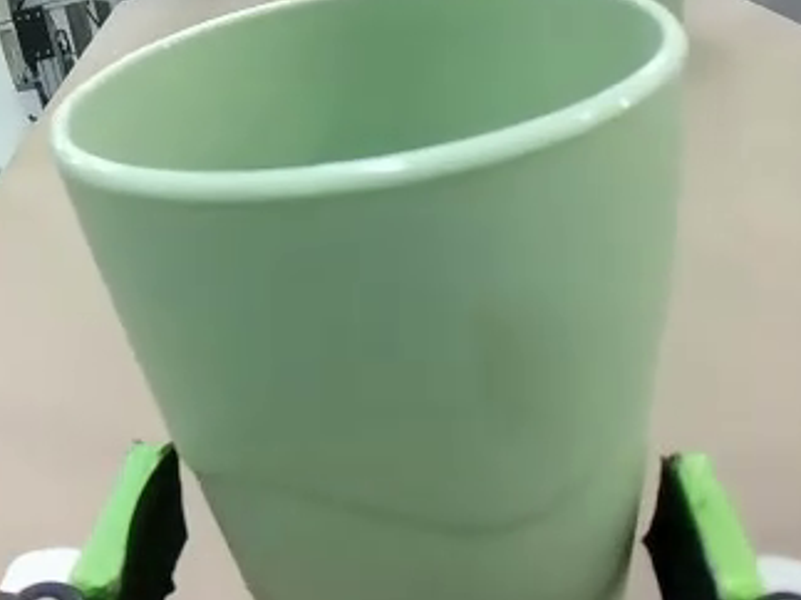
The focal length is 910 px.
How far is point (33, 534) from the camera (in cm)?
28.1
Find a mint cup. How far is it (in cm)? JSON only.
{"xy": [378, 211], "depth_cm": 7.6}
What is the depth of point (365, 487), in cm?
9.3
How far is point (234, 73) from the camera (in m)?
0.13
